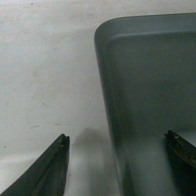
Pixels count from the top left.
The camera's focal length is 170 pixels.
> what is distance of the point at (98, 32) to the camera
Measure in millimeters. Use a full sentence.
The depth of the point at (98, 32) is 153 millimeters.
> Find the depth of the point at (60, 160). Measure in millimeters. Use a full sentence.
The range from the camera to the point at (60, 160) is 80 millimeters.
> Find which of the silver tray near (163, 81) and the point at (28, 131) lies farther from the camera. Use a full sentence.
Comparing the silver tray near (163, 81) with the point at (28, 131), the object at greater depth is the silver tray near (163, 81).
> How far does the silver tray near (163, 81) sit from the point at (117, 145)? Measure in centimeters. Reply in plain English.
Straight-line distance, the point at (117, 145) to the silver tray near (163, 81): 7.1 centimeters.
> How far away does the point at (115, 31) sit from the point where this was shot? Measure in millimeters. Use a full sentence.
Seen from the camera, the point at (115, 31) lies at a depth of 166 millimeters.
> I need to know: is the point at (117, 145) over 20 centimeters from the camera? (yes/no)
no
